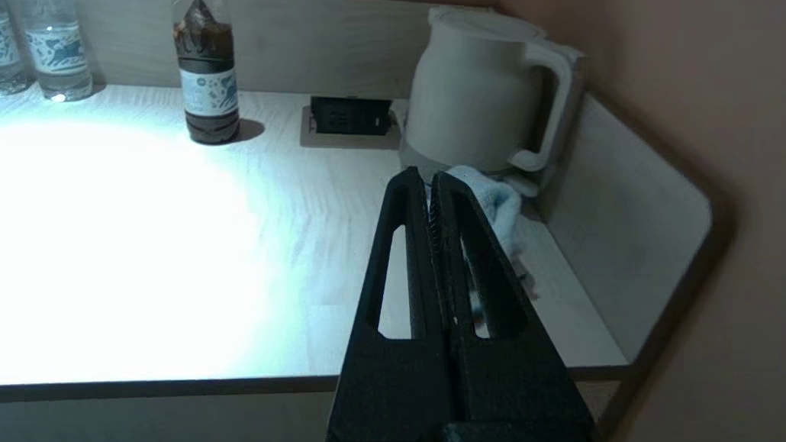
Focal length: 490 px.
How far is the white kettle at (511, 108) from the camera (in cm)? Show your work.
True span ≈ 17.3 cm
Opposite edges: (412, 84), (568, 122)
Span in pixels = √((568 - 412)² + (122 - 84)²) = 161 px
Depth = focal length · true span / span in pixels = 490 · 17.3 / 161 = 52.7 cm
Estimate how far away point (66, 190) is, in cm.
50.6
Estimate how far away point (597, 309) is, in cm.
43.8
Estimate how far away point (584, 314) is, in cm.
43.5
